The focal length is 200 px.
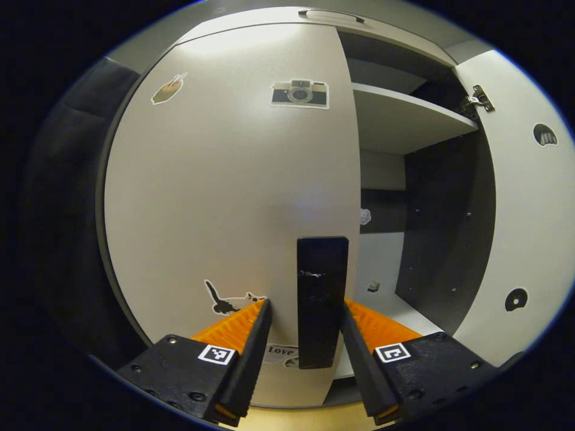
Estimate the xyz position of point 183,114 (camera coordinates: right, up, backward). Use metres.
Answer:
(-0.092, 0.099, -0.126)

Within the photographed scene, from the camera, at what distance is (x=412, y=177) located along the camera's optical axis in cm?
37.3

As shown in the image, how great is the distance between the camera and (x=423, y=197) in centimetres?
33.9

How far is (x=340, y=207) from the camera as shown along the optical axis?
0.14 meters

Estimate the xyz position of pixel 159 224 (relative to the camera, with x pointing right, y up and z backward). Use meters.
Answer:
(-0.108, -0.008, -0.134)

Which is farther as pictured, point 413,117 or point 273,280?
point 413,117

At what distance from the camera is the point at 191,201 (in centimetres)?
13.3

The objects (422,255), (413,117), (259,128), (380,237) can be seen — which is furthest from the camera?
(380,237)

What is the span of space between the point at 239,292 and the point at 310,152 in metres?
0.14

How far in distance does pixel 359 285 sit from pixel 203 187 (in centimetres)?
46.0

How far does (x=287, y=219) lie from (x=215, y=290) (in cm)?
9.1

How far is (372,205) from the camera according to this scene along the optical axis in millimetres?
411

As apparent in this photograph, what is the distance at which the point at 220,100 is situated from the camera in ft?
0.41

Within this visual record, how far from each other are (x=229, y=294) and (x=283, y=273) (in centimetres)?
5.1

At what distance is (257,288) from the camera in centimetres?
14.2

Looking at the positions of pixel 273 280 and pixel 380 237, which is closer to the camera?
pixel 273 280

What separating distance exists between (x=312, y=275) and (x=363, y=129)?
11.38 inches

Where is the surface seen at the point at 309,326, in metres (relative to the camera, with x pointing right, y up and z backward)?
(0.013, -0.083, -0.106)

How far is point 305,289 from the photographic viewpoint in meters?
0.10

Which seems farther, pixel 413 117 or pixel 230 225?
pixel 413 117

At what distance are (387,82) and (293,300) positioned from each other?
478 mm

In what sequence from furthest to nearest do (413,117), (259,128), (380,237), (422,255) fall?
1. (380,237)
2. (422,255)
3. (413,117)
4. (259,128)

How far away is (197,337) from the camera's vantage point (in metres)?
0.08
